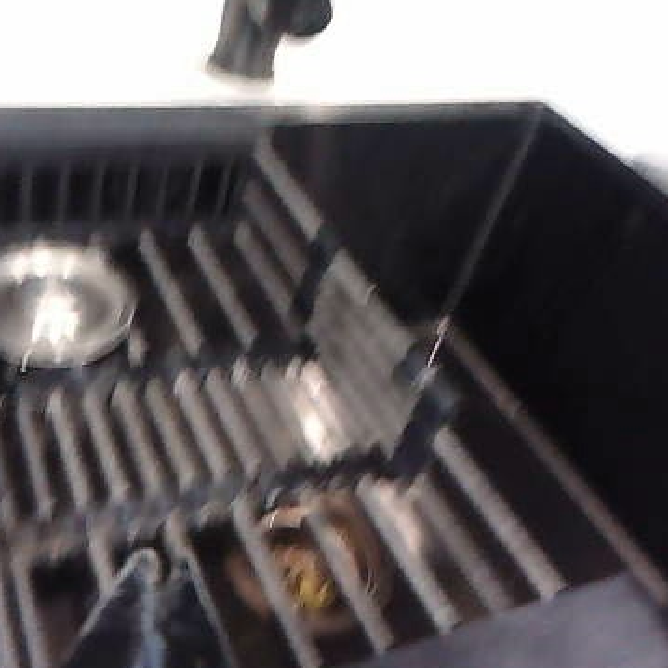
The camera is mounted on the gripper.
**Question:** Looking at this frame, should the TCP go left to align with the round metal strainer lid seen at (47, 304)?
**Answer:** Yes.

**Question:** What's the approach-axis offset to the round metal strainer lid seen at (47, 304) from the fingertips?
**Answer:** The round metal strainer lid seen at (47, 304): 293 mm.

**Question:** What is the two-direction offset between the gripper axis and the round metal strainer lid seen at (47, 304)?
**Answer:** Aligning the claw with the round metal strainer lid seen at (47, 304) in the tool frame takes 94 mm left and 150 mm down.

